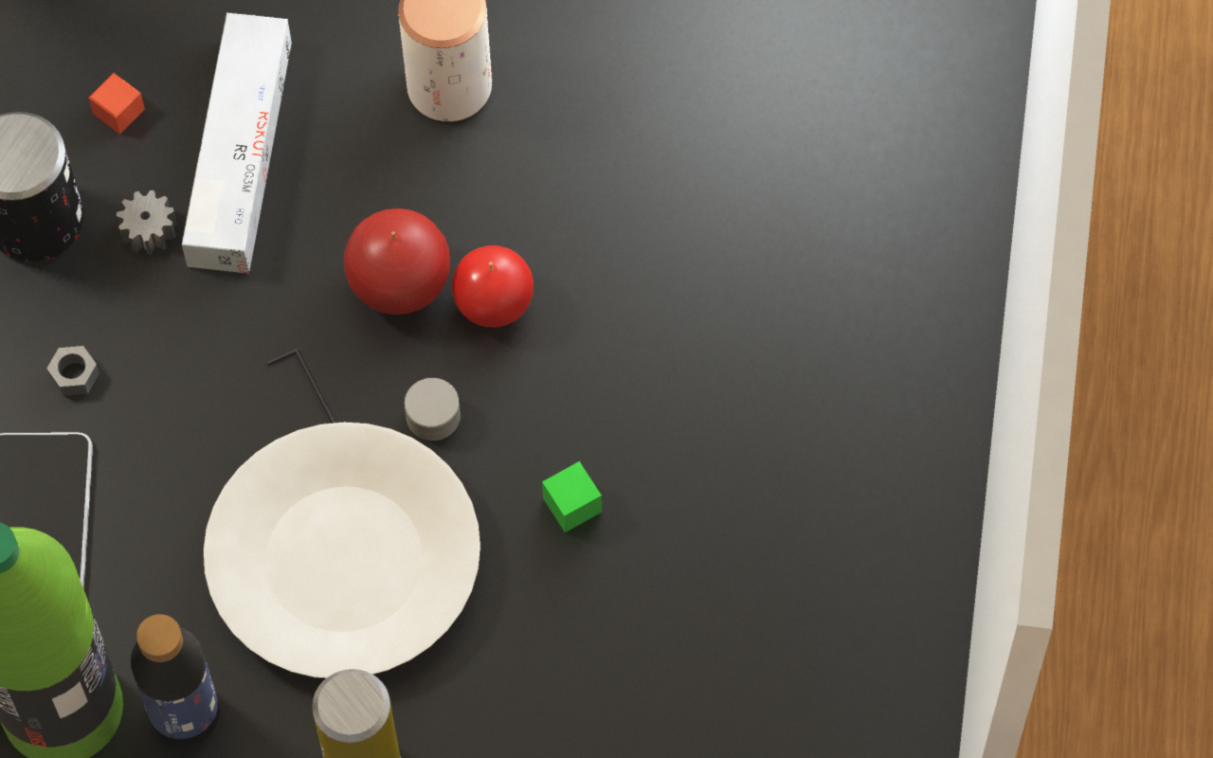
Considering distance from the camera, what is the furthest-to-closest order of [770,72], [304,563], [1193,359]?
1. [1193,359]
2. [770,72]
3. [304,563]

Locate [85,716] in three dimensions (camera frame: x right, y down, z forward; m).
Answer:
(-0.364, 0.236, 2.529)

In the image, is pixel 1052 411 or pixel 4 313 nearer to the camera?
pixel 1052 411

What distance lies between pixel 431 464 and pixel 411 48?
0.317 meters

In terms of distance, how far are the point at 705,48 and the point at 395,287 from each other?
1.109ft

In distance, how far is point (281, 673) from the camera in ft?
8.589

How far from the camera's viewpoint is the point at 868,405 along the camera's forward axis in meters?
2.704

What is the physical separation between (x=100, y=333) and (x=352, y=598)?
0.962 ft

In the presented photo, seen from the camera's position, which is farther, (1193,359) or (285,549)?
(1193,359)

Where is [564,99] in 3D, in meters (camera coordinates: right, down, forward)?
(-0.033, -0.218, 2.817)

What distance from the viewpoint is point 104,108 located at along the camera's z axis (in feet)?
9.135

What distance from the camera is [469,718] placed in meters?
2.602

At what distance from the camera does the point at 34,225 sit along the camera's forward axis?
2703 millimetres

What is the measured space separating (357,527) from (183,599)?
138 mm

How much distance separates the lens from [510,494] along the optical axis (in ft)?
8.780

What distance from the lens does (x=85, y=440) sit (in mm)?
2688

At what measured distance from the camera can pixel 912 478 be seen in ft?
8.788
